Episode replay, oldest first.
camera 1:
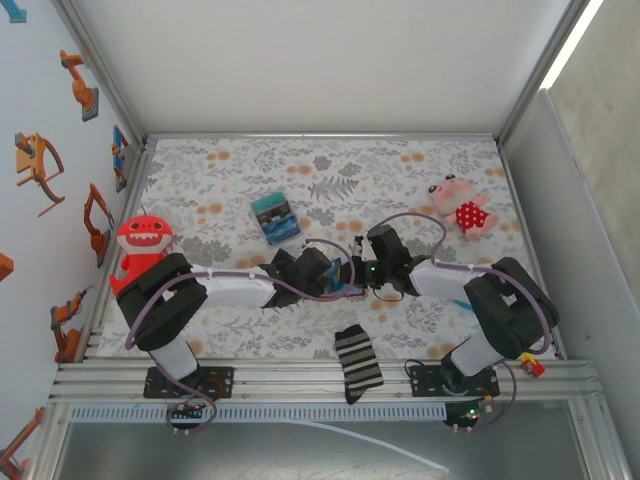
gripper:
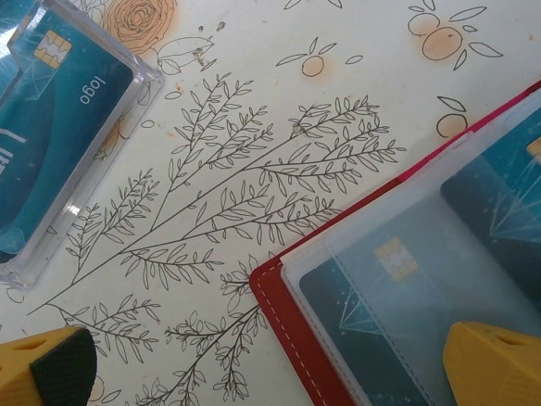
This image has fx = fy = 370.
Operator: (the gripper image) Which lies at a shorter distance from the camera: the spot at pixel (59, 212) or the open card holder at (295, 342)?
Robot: The open card holder at (295, 342), it seems.
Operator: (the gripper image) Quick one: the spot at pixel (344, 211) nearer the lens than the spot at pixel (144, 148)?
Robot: Yes
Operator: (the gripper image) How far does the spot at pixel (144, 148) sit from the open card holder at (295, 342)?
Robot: Best guess: 94 millimeters.
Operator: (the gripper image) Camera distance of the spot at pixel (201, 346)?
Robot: It's 122 millimeters away.
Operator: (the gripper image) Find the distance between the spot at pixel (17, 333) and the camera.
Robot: About 144 millimeters.
